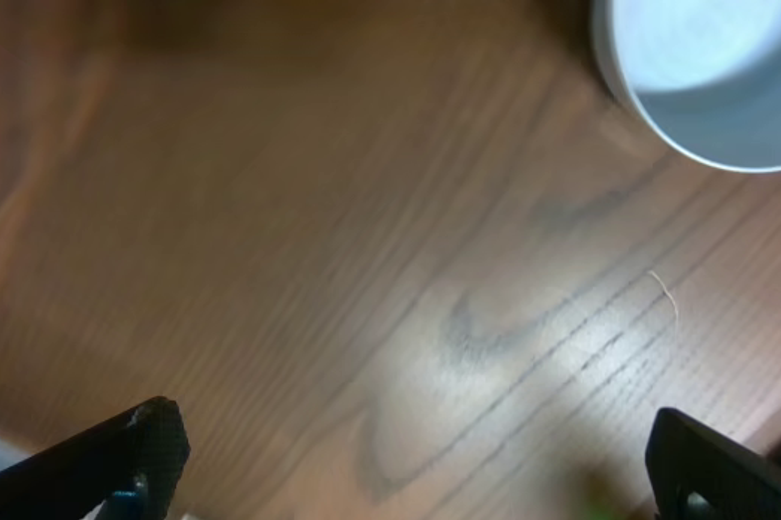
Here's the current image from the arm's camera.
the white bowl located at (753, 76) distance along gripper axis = 6 inches
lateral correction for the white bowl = right
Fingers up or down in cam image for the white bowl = up
